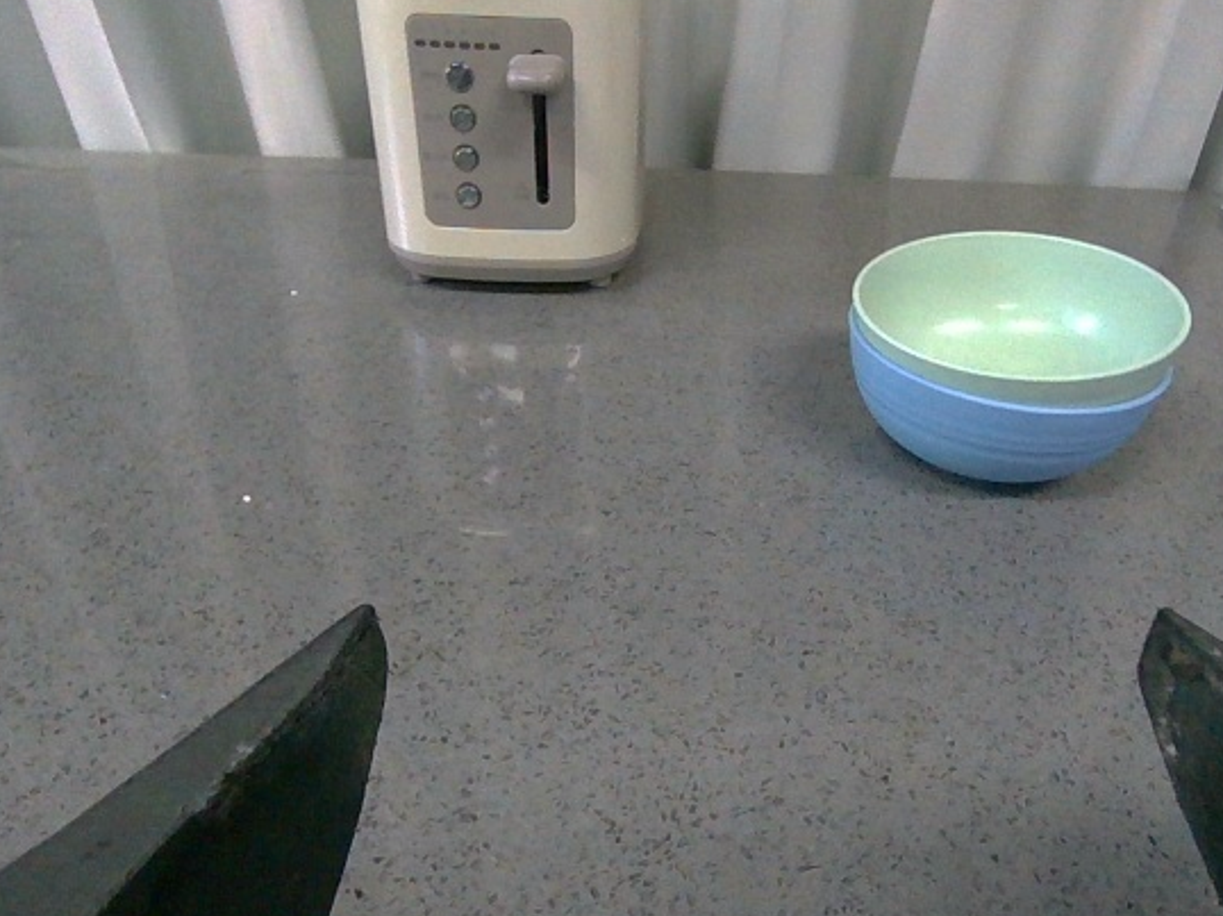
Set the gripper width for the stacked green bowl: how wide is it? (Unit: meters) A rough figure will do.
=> About 0.12 m, judging by the image.
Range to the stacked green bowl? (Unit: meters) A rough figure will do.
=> Roughly 0.44 m from the viewpoint.
